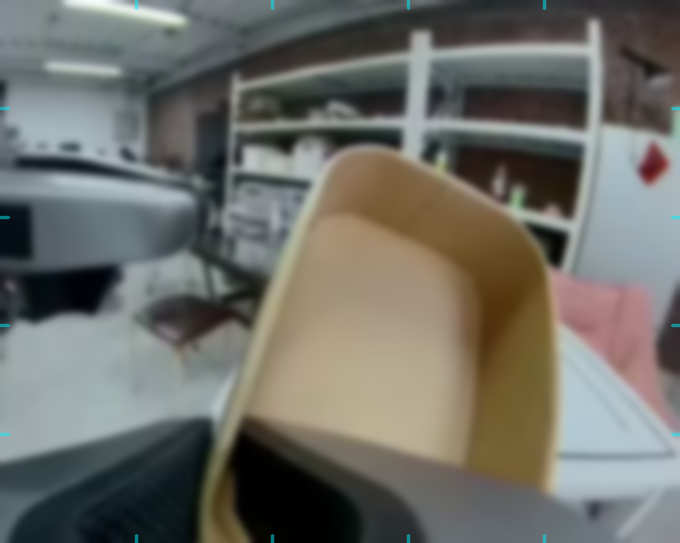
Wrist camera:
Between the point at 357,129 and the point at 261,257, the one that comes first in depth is the point at 261,257.
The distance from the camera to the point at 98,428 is 1.2 m.
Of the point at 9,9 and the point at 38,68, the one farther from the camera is the point at 38,68.
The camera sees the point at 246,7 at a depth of 3.0 m.
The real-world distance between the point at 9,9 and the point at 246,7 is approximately 2.9 m.
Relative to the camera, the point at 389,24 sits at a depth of 2.6 m.
